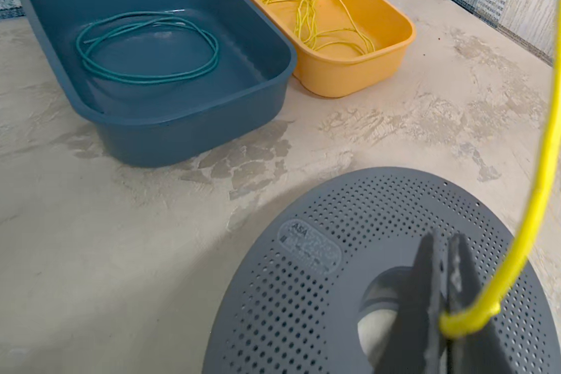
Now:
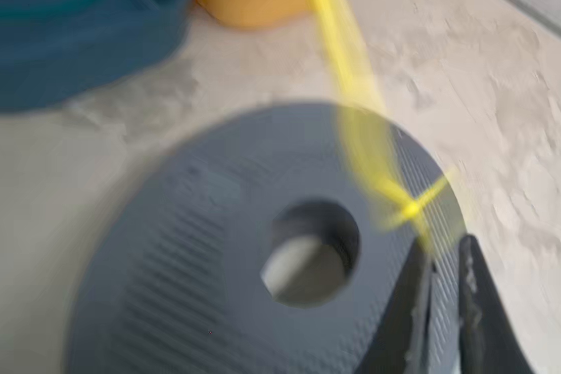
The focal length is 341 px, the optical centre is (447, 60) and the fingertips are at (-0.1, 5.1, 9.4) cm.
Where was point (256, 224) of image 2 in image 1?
[353, 286]
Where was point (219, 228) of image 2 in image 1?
[322, 287]
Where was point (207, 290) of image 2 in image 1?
[313, 349]
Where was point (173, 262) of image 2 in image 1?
[286, 317]
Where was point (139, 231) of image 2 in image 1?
[258, 284]
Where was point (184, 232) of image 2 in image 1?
[292, 289]
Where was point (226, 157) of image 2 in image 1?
[325, 219]
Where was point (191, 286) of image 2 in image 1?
[300, 344]
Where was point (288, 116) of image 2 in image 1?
[371, 181]
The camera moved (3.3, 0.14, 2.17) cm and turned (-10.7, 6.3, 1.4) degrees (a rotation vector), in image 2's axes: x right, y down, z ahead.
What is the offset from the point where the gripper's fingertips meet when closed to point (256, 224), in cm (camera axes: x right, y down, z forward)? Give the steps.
Same point in image 1: (353, 286)
Lens distortion: small
With the camera's turn undone = (353, 286) rotated by (10.7, -6.3, -1.4) degrees = (327, 212)
Shift in x = 327 − 256 = 71 px
Pixels from centre = 327 − 447 = -120 px
Depth = (focal length × move right − pixels from centre × move ahead) ÷ shift = (341 × 3.3 − (-120) × 2.17) ÷ 71 = (1125.3 − (-260.4)) ÷ 71 = 1385.7 ÷ 71 = 19.5 cm
Right of the camera ≈ -10.9 cm
Down from the camera ≈ 8.9 cm
Offset = (right, down, depth) − fingertips = (-10.9, 8.9, 19.5) − (-0.1, 5.1, 9.4) = (-10.8, 3.8, 10.1) cm
If I closed now, would that point be between the fingertips? no
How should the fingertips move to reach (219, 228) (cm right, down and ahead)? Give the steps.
Same point in image 1: (322, 287)
Lens distortion: small
With the camera's turn undone = (322, 287) rotated by (10.7, -6.3, -1.4) degrees = (297, 215)
Shift in x = 297 − 219 = 78 px
Pixels from centre = 297 − 447 = -150 px
Depth = (focal length × move right − pixels from centre × move ahead) ÷ shift = (341 × 3.3 − (-150) × 2.17) ÷ 78 = (1125.3 − (-325.5)) ÷ 78 = 1450.8 ÷ 78 = 18.6 cm
Right of the camera ≈ -12.4 cm
Down from the camera ≈ 8.7 cm
Offset = (right, down, depth) − fingertips = (-12.4, 8.7, 18.6) − (-0.1, 5.1, 9.4) = (-12.3, 3.6, 9.2) cm
If I closed now, would that point be between the fingertips? no
